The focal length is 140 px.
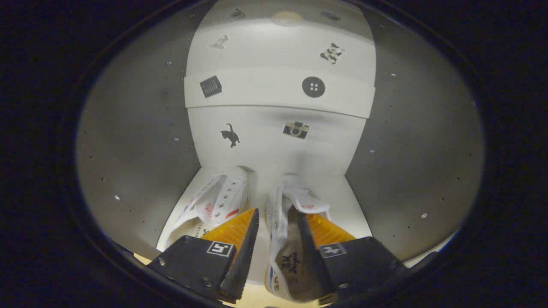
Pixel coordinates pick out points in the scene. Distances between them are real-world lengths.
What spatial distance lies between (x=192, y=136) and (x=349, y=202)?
1.172 ft

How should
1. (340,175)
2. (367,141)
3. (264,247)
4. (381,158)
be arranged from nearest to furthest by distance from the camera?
(264,247) → (381,158) → (367,141) → (340,175)

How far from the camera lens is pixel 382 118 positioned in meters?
0.17

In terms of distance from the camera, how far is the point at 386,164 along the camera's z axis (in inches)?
6.68

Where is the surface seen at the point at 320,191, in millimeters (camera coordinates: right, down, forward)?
(87, 84, 264)

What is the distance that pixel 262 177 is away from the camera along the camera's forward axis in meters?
0.28

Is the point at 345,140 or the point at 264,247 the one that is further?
the point at 345,140

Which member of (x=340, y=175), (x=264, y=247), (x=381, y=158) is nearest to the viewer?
(x=264, y=247)

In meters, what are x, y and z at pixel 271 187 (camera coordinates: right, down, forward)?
(-0.012, 0.069, 0.262)

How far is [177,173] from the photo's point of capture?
0.20m

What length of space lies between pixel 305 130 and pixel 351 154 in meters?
0.12

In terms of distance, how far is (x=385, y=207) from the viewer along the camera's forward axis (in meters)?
0.15

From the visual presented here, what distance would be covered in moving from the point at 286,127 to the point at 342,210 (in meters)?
0.21

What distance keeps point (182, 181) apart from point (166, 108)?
15.8 cm

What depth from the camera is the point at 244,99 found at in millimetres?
203

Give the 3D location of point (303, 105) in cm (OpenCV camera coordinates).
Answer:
(4.1, -9.4, 21.0)

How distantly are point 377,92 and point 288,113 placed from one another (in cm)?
17.6

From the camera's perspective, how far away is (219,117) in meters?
0.22

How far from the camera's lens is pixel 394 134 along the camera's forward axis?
0.491 feet

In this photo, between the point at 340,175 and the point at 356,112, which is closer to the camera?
the point at 356,112

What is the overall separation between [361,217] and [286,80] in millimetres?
308

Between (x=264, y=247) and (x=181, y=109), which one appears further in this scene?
(x=181, y=109)

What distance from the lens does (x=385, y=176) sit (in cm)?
16.9
